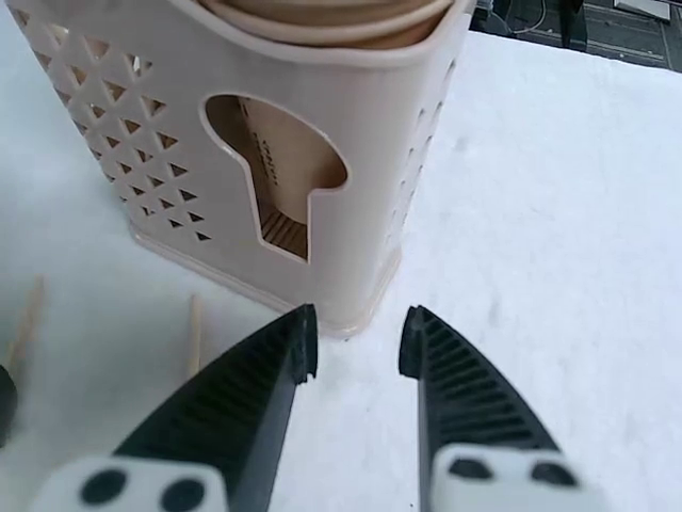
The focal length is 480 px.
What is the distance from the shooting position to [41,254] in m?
0.25

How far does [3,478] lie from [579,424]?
0.25 m

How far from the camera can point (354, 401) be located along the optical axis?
224 millimetres

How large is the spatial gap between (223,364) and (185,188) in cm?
10.3

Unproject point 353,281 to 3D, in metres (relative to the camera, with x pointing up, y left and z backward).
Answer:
(-0.010, -0.001, -0.198)

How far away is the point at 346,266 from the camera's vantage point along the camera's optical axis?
18.7cm

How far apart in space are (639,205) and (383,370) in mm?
200

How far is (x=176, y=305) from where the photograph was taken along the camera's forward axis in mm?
242

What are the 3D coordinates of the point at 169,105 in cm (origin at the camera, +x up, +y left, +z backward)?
(4.8, 5.7, -15.1)

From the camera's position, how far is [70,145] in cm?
29.2

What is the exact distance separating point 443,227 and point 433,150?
2.42 inches

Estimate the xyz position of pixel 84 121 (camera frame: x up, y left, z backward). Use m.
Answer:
(0.051, 0.101, -0.182)

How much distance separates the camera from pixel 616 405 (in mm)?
233

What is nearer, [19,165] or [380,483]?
[380,483]

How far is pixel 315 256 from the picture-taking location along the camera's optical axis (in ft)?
0.62

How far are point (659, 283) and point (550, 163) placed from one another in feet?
0.32

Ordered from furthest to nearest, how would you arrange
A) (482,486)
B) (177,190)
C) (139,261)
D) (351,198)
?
1. (139,261)
2. (177,190)
3. (351,198)
4. (482,486)

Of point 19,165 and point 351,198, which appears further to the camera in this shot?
point 19,165

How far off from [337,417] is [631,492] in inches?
5.28

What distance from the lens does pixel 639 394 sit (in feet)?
0.78

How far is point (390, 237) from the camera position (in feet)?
0.65

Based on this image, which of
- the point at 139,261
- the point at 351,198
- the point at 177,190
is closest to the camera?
the point at 351,198

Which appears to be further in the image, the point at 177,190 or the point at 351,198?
the point at 177,190
